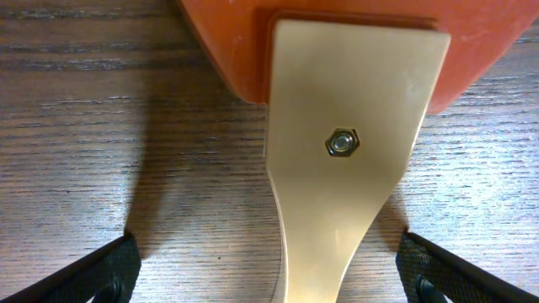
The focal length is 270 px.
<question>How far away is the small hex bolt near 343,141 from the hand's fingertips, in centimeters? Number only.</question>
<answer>5</answer>
